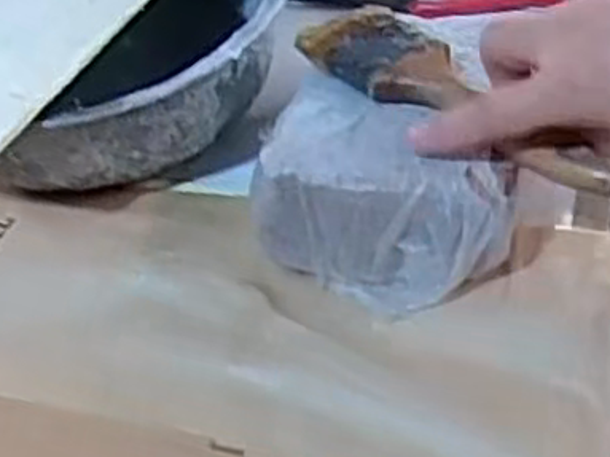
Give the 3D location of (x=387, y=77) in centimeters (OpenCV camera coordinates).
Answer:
(3.8, -6.9, 48.0)

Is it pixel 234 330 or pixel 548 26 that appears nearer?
pixel 548 26

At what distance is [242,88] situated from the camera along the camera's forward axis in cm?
55.5

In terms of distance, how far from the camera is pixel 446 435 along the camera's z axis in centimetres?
42.2

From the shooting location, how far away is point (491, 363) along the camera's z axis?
44.3 centimetres

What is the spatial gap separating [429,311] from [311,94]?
0.119 m

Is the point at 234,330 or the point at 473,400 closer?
the point at 473,400

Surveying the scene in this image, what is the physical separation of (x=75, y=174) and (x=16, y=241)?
1.70 inches

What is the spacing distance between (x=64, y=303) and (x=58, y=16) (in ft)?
0.487

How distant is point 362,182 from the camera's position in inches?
17.65

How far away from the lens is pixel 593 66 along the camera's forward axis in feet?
1.265

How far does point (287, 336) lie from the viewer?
18.30 inches

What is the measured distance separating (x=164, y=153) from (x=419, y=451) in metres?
0.208

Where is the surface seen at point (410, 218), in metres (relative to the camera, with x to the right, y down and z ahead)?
(0.045, -0.004, 0.448)

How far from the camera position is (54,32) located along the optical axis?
53.5 cm

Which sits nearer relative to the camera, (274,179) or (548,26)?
(548,26)

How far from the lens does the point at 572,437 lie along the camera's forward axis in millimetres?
408

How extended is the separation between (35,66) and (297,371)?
0.193m

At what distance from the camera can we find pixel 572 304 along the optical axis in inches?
17.93

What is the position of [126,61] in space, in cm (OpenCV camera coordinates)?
(-10.1, -9.6, 61.6)

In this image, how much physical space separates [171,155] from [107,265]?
6.6 cm
